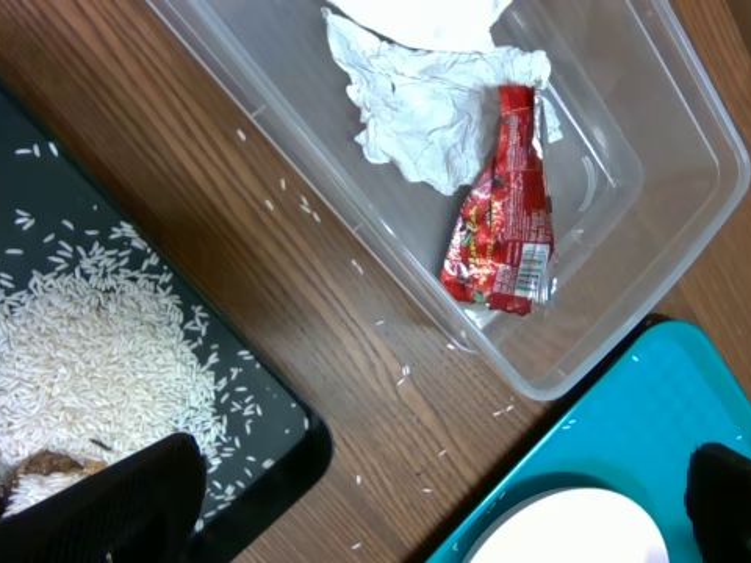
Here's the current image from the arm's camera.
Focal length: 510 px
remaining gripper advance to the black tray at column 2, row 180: 170 millimetres
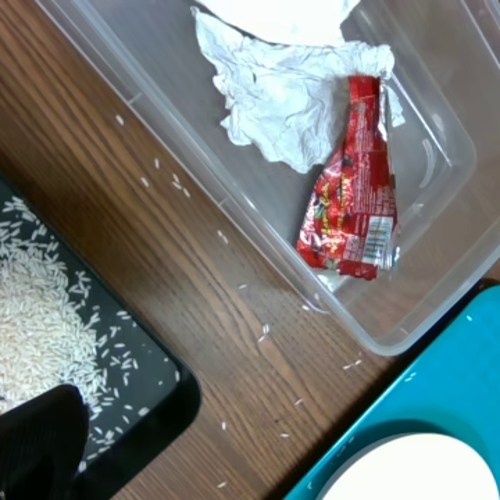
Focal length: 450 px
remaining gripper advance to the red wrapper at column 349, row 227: 219 millimetres
